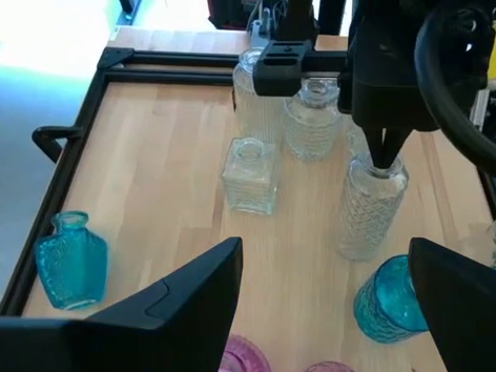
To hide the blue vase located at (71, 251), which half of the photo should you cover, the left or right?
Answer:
left
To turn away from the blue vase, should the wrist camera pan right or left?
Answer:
right
